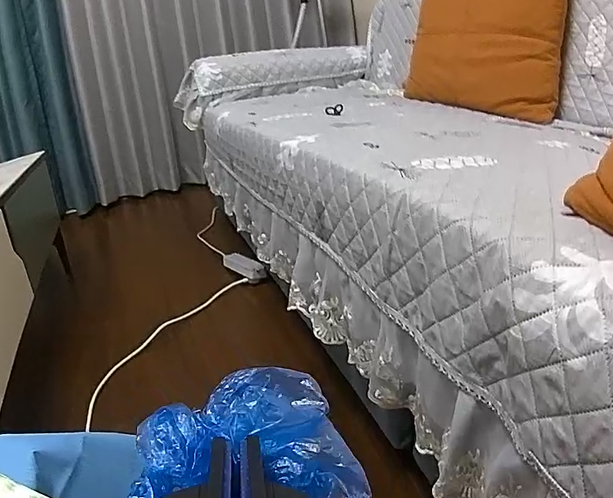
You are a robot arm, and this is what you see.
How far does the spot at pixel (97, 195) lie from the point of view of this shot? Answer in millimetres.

Approximately 1996mm

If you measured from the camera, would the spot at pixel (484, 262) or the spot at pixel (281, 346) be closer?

The spot at pixel (484, 262)

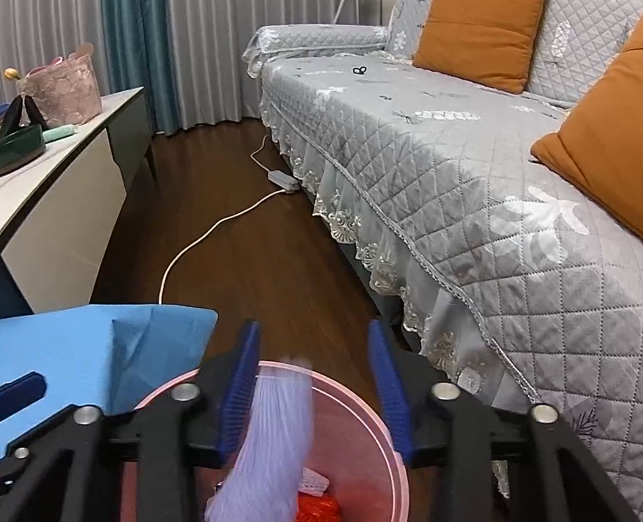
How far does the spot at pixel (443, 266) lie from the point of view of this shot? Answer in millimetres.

Approximately 383mm

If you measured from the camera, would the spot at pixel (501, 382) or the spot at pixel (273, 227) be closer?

The spot at pixel (501, 382)

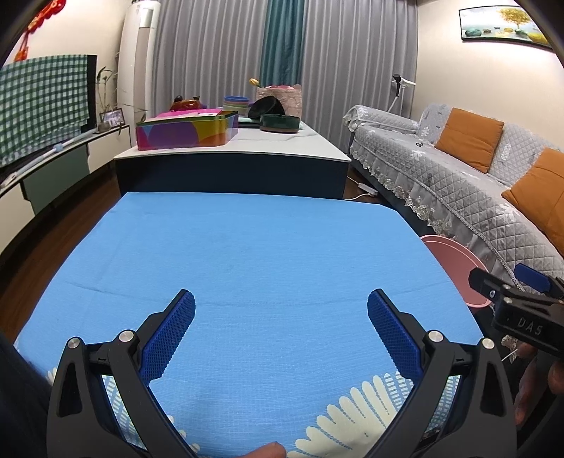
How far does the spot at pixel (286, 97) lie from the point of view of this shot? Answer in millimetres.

Approximately 844mm

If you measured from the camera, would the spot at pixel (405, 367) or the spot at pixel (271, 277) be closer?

The spot at pixel (405, 367)

